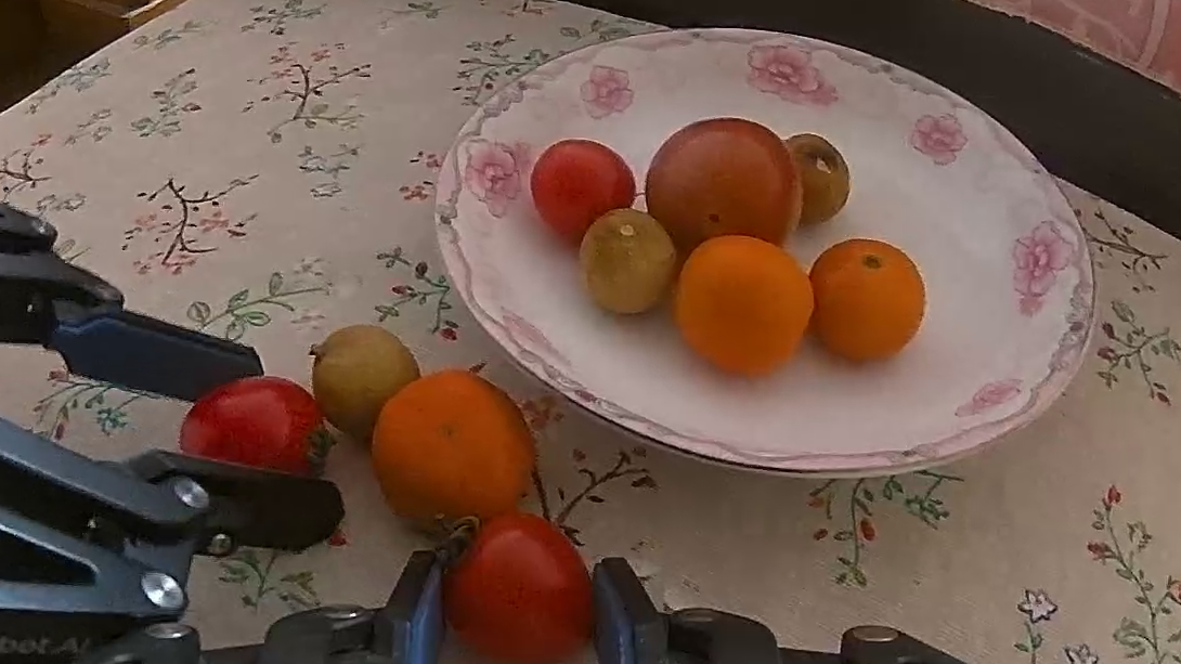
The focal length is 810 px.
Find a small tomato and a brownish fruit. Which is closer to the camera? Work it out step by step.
Small tomato: at (581, 190), depth ≈ 21.3 cm
Brownish fruit: at (364, 379), depth ≈ 18.5 cm
Depths: 18.5 < 21.3
Answer: brownish fruit
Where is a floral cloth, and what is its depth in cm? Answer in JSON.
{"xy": [1158, 612], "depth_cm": 14.5}
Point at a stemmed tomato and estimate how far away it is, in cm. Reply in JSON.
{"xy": [519, 590], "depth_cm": 13.4}
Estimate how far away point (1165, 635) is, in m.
0.141
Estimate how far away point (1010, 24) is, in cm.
22.9
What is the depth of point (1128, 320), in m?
0.200
